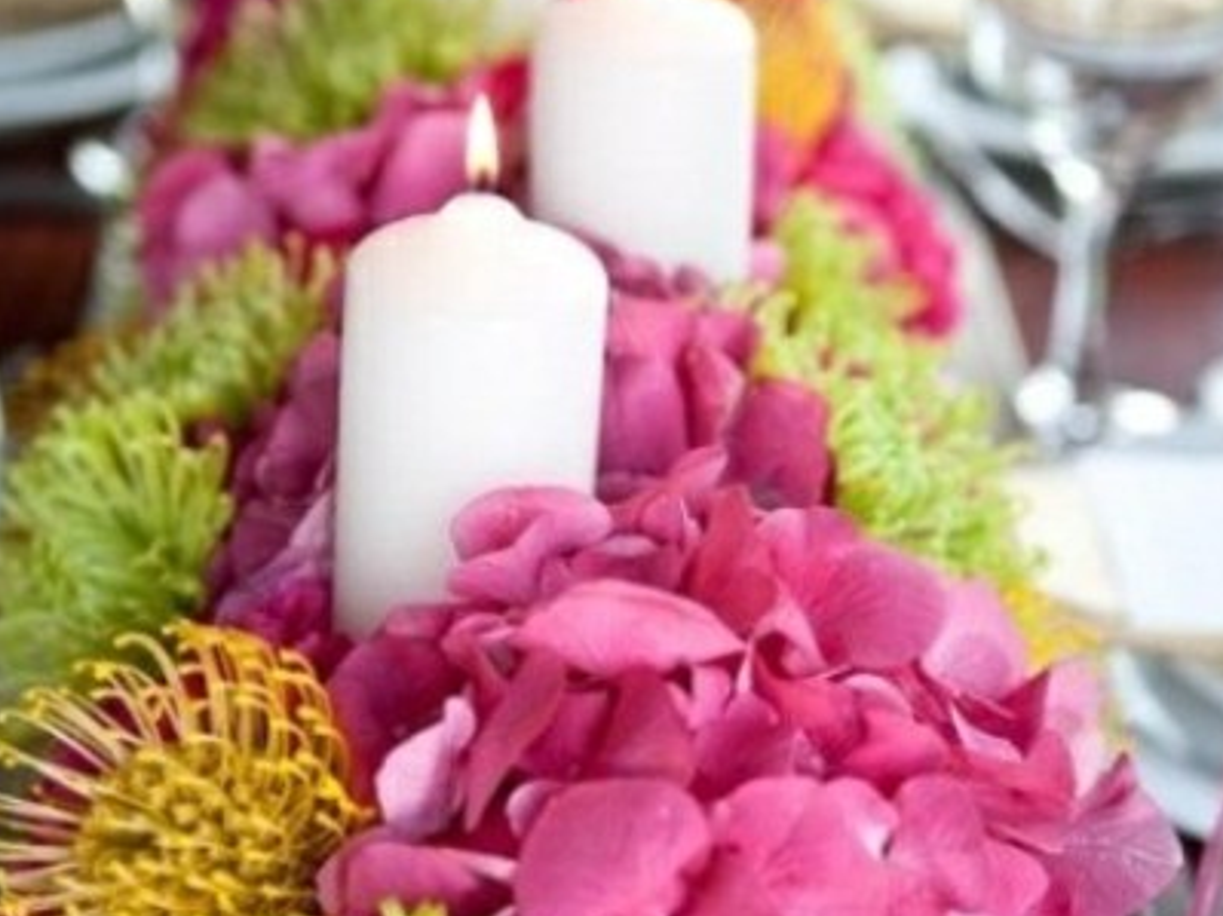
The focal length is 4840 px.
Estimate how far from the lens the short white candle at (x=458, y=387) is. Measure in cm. about 90.5cm
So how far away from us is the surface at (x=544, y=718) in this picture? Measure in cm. about 83.7cm
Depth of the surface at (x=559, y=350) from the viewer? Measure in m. about 0.907m
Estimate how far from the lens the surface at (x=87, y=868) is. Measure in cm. about 86.3cm
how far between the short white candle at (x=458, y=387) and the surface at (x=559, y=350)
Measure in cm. about 2.0cm
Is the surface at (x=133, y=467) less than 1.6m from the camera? yes
